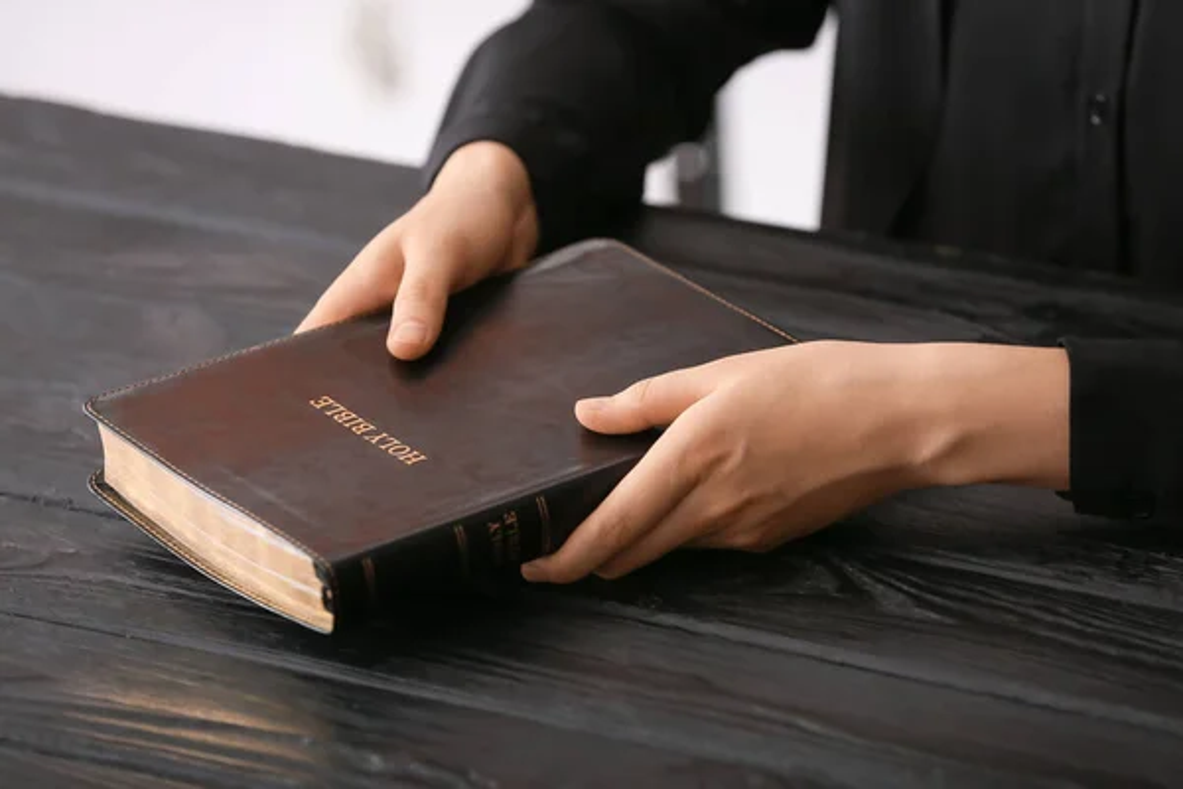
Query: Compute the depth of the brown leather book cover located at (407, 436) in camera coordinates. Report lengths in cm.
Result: 78.4
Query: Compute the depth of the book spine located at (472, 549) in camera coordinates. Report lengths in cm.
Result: 75.1
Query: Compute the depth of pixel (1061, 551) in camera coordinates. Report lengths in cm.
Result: 81.3
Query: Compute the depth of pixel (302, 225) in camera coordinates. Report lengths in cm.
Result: 103.7
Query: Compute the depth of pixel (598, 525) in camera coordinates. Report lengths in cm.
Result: 76.7
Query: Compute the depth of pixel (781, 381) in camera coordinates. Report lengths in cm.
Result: 80.2
